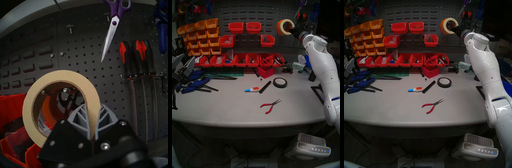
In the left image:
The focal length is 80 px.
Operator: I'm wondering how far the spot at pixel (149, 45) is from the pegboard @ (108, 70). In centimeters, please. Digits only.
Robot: 13.7
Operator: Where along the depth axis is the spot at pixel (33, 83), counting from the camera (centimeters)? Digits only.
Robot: 28.9
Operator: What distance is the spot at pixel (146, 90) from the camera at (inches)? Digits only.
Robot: 8.6
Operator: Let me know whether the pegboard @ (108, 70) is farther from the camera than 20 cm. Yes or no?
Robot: Yes.
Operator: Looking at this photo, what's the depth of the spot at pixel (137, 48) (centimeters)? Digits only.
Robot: 20.0
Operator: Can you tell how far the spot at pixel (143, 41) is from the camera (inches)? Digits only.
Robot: 8.0
